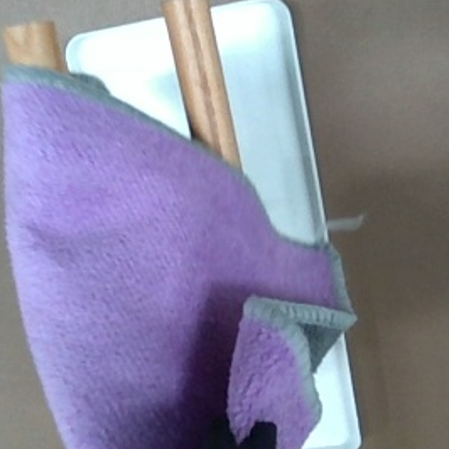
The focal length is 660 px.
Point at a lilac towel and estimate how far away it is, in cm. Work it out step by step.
Pixel: (173, 314)
Edge pixels: (22, 308), (271, 227)
Span in pixels = √((271 − 22)² + (308 − 227)²) = 262 px
Real span ≈ 7.4 cm
Depth = focal length × real span ÷ span in pixels = 660 × 7.4 ÷ 262 = 18.6 cm
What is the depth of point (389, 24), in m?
0.296
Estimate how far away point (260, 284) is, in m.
0.195
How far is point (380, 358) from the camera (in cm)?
34.8
